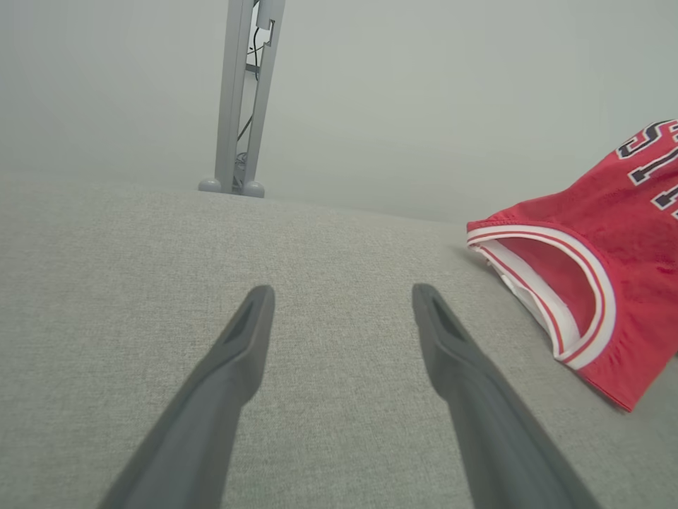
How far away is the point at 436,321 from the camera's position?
8.6 centimetres

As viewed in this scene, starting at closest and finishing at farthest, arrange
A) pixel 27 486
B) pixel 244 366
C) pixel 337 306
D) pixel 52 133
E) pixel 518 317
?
pixel 244 366, pixel 27 486, pixel 337 306, pixel 518 317, pixel 52 133

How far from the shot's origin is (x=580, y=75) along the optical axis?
2.086 ft

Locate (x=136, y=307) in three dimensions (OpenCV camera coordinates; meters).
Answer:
(-0.117, 0.030, 0.203)

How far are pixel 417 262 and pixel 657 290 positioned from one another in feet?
0.614

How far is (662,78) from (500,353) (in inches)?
32.56

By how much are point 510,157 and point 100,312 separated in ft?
2.503

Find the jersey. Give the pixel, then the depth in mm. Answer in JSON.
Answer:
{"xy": [639, 248], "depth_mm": 268}

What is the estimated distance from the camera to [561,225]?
1.017 feet

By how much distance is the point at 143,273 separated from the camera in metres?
0.227

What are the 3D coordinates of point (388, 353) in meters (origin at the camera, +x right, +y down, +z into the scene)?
(0.032, 0.064, 0.226)

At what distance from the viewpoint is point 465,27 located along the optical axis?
53.6 centimetres

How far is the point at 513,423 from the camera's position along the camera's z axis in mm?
61

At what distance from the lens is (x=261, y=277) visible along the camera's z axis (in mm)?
253

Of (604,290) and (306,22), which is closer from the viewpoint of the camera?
(604,290)

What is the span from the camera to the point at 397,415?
7.61 inches

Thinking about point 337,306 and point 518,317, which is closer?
point 337,306

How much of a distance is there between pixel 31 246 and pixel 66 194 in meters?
0.080
